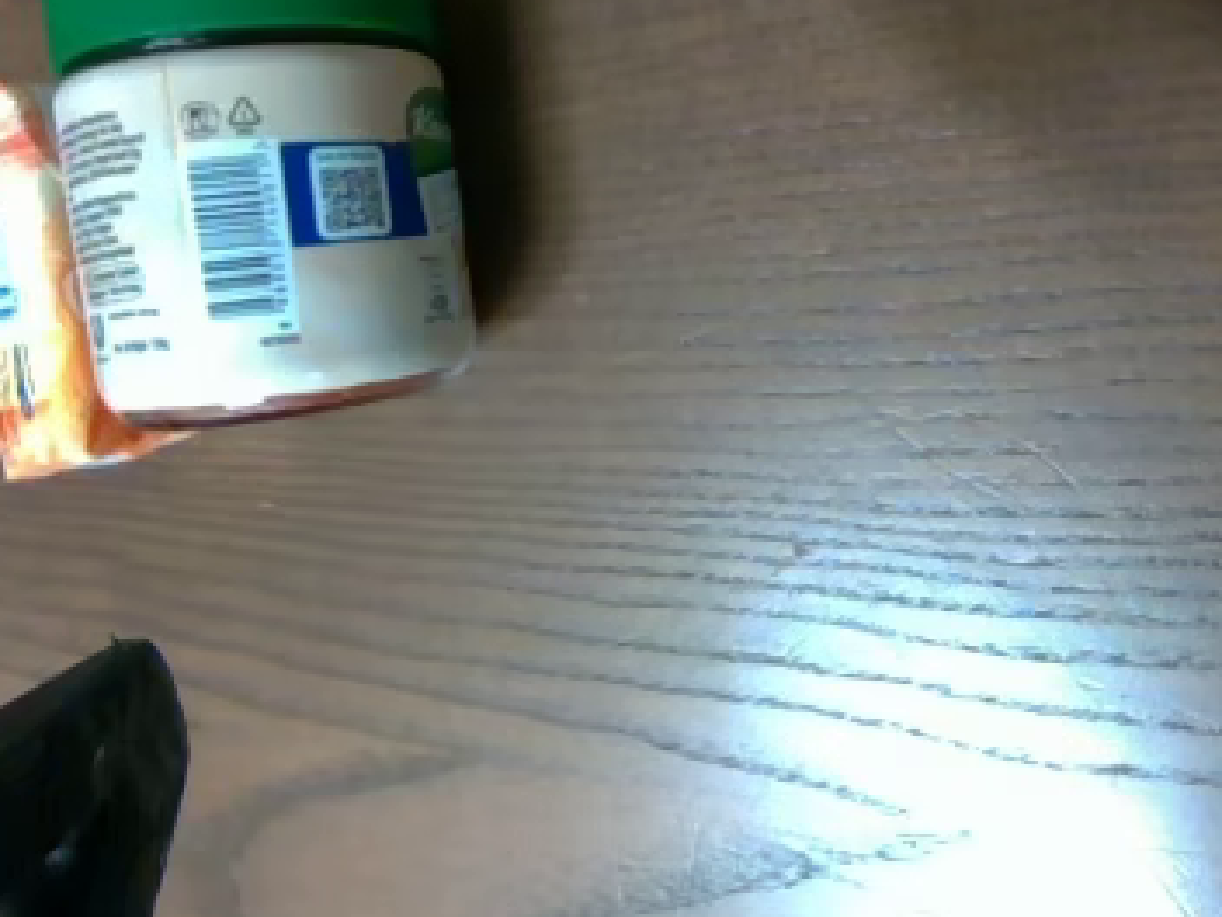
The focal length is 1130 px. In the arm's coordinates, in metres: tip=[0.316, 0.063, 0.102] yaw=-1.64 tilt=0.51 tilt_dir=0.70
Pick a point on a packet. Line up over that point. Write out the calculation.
Packet: at (60, 432)
Spot straight below the gripper: (955, 458)
Error right in the image ~ -0.159 m
Error up in the image ~ 0.002 m
Image right, in the arm's axes = (cos(yaw), sin(yaw)) = (cos(-1.64), sin(-1.64)) = (-0.069, -0.998)
Image up, in the arm's axes = (-sin(yaw), cos(yaw)) = (0.998, -0.069)
Move = error right * image right + error up * image up = -0.159 * (-0.069, -0.998) + 0.002 * (0.998, -0.069) = (0.013, 0.159) m
New position = tip + move = (0.316, 0.063) + (0.013, 0.159) = (0.329, 0.222) m
Distance to move = sqrt(0.013**2 + 0.159**2) = 0.160 m
Lined up already (within 0.02 m)? 0.160 >= 0.02, so no
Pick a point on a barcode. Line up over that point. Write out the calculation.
Barcode: at (230, 175)
Spot straight below the gripper: (955, 458)
Error right in the image ~ -0.104 m
Error up in the image ~ 0.049 m
Image right, in the arm's axes = (cos(yaw), sin(yaw)) = (cos(-1.64), sin(-1.64)) = (-0.069, -0.998)
Image up, in the arm's axes = (-sin(yaw), cos(yaw)) = (0.998, -0.069)
Move = error right * image right + error up * image up = -0.104 * (-0.069, -0.998) + 0.049 * (0.998, -0.069) = (0.056, 0.100) m
New position = tip + move = (0.316, 0.063) + (0.056, 0.100) = (0.372, 0.163) m
Distance to move = sqrt(0.056**2 + 0.100**2) = 0.115 m
Lined up already (within 0.02 m)? 0.115 >= 0.02, so no
